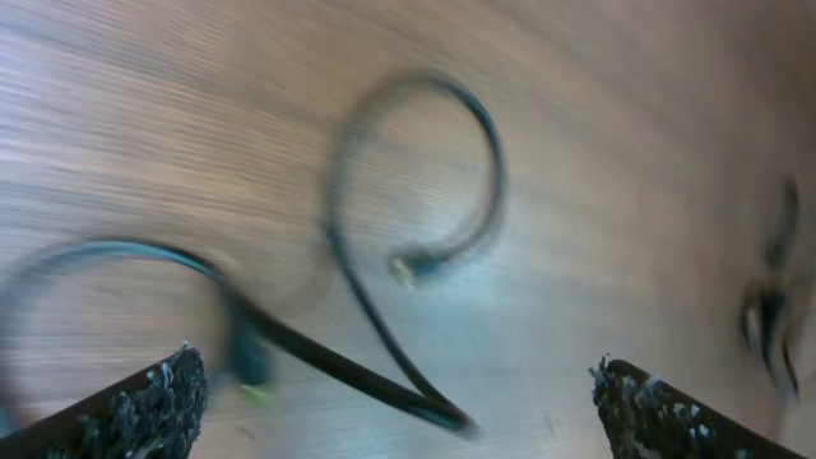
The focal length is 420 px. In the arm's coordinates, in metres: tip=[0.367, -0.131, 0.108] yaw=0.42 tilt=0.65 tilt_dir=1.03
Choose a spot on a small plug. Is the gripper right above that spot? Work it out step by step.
Small plug: at (417, 263)
Spot straight below the gripper: (272, 278)
Gap right in the image ≈ 0.083 m
Gap up in the image ≈ 0.000 m
Image right, in the arm's axes = (cos(yaw), sin(yaw)) = (cos(0.42), sin(0.42)) = (0.913, 0.408)
Image up, in the arm's axes = (-sin(yaw), cos(yaw)) = (-0.408, 0.913)
Move = gap right × image right + gap up × image up = 0.083 × (0.913, 0.408) + 0.000 × (-0.408, 0.913) = (0.076, 0.034) m
Goal = tip + move = (0.367, -0.131) + (0.076, 0.034) = (0.443, -0.097) m
Length of the move = √(0.076² + 0.034²) = 0.083 m
Lined up (within 0.02 m)? 0.083 ≥ 0.02, so no
